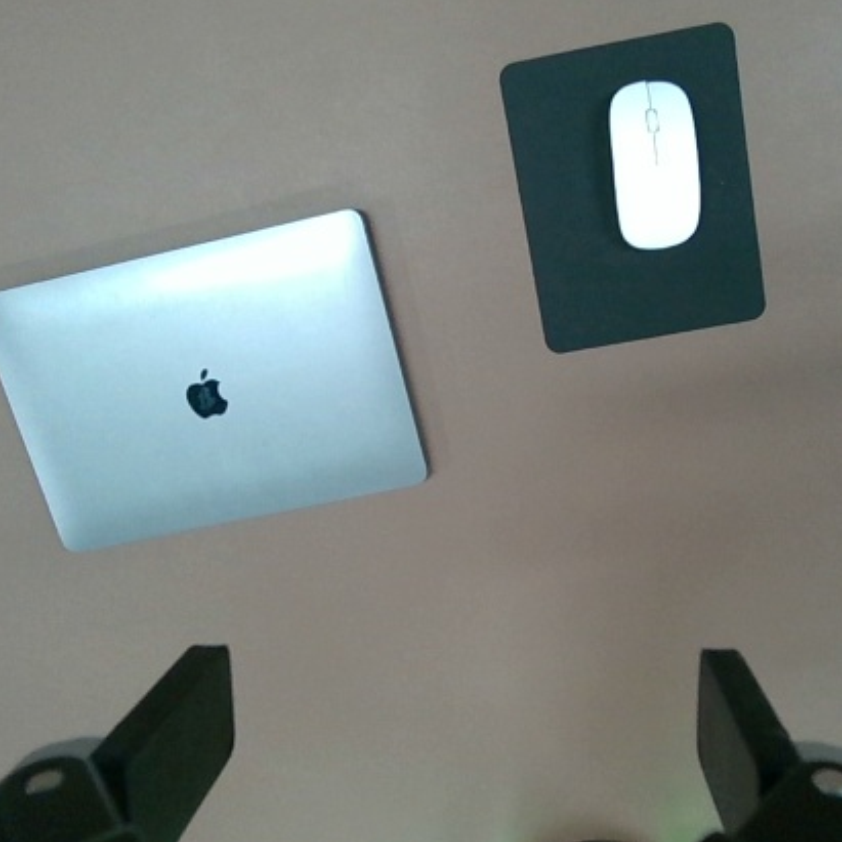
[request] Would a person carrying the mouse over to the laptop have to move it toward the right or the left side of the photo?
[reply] Left
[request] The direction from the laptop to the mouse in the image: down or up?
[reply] Up
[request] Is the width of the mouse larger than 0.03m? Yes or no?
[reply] Yes
